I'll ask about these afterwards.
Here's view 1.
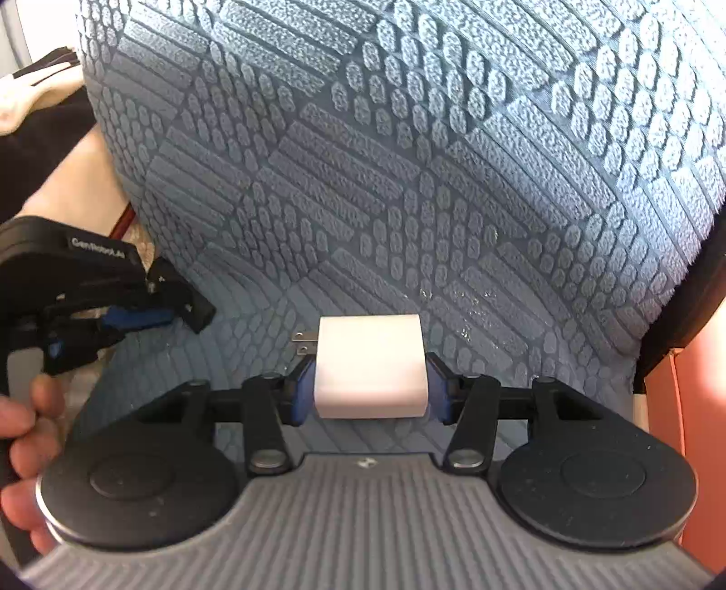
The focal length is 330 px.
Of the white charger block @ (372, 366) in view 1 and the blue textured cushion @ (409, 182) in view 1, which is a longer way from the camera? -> The blue textured cushion is deeper.
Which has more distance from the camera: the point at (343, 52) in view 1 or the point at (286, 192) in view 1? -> That would be the point at (286, 192) in view 1.
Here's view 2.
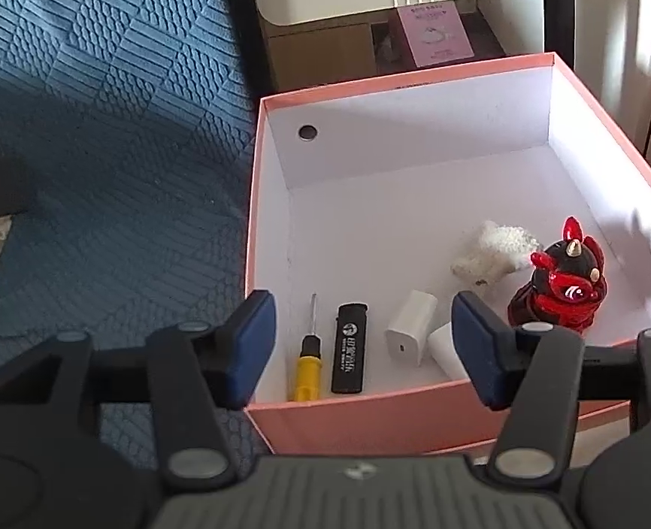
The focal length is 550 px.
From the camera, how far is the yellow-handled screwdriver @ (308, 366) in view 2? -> About 436 millimetres.
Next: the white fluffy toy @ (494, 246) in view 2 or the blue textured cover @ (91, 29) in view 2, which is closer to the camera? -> The closer one is the white fluffy toy.
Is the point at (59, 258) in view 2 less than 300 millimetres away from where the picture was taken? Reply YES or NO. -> NO
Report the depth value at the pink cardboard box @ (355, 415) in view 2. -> It's about 306 millimetres away.
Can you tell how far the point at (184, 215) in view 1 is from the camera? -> 200 millimetres.
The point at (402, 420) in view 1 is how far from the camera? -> I'd say 161 millimetres.
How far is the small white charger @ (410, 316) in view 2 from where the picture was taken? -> About 419 millimetres from the camera.
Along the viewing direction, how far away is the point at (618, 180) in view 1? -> Somewhere near 105 millimetres.
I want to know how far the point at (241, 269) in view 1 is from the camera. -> The camera is 218 millimetres from the point at (241, 269) in view 1.
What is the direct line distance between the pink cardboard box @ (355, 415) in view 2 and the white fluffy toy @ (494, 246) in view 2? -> ~197 millimetres
